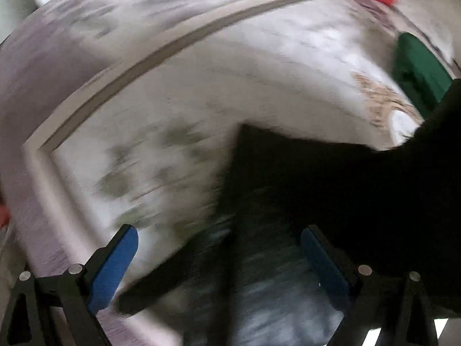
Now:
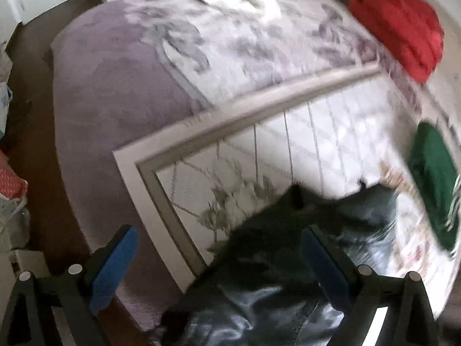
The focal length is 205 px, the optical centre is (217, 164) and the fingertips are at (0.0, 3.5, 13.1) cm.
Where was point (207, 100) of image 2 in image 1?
[108, 57]
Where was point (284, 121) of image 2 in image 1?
[201, 49]
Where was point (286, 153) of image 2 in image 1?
[207, 82]
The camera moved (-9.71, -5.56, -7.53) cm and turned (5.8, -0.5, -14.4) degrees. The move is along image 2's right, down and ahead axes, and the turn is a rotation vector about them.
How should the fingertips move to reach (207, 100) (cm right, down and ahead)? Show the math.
Match in image 1: (108, 57)
Lens distortion: too large to triangulate
Depth ≈ 32.1 cm
Right of the camera ≈ -1.7 cm
Down from the camera ≈ -10.5 cm
Offset = (right, down, depth) − fingertips = (-1.7, -10.5, 32.1) − (0.0, 3.5, 13.1) = (-1.7, -14.0, 19.0) cm
Between the fingers? no
